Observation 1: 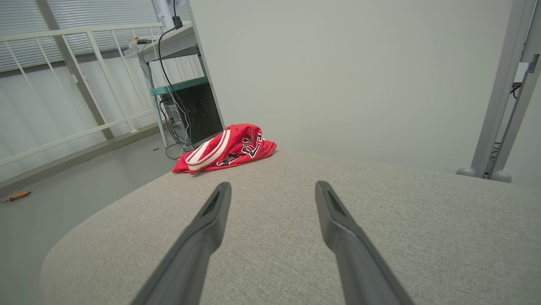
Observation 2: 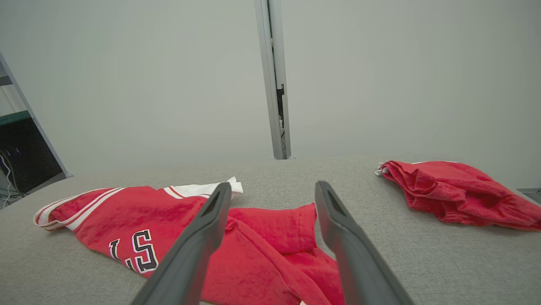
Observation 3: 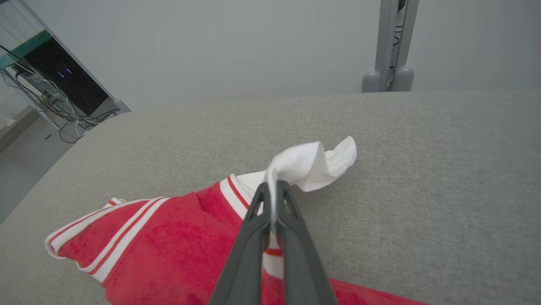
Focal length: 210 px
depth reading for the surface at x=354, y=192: 18 centimeters.
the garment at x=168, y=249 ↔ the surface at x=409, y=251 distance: 16 centimeters.
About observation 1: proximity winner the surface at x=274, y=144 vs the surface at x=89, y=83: The surface at x=274, y=144.
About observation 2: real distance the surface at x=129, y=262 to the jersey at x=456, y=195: 37 centimeters.
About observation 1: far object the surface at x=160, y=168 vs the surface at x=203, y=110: The surface at x=203, y=110.
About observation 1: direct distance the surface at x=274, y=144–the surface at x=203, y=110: 169 centimeters.
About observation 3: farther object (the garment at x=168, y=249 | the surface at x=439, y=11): The surface at x=439, y=11.
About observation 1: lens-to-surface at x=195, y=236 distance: 7 centimeters.
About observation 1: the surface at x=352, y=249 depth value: 7 centimeters.
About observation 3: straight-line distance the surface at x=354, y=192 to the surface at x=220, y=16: 52 centimeters.
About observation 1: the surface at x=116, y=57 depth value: 238 centimeters.
